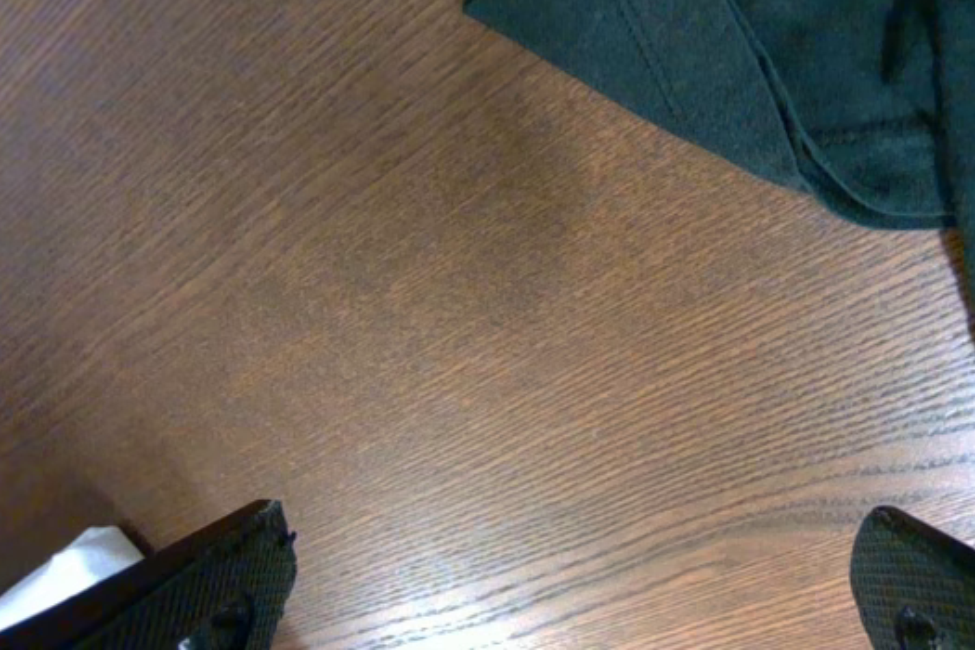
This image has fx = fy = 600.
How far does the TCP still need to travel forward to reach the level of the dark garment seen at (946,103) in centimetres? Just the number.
9
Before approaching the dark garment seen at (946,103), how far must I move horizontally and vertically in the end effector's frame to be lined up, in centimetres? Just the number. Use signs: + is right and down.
9, -6
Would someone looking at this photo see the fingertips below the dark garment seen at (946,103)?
yes
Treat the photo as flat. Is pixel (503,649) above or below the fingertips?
below
